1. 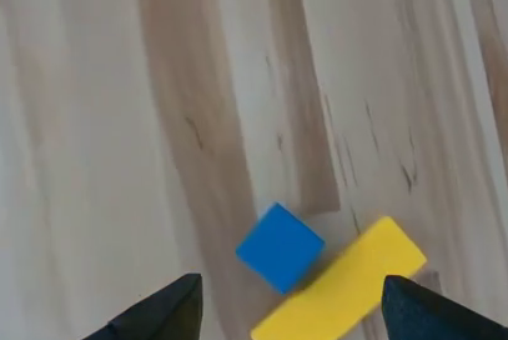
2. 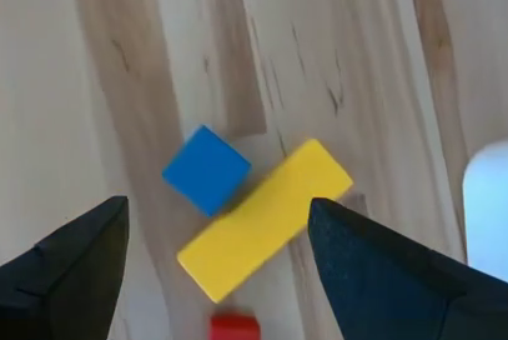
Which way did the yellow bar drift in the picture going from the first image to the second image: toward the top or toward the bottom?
Toward the top
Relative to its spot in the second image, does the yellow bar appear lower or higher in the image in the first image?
Lower
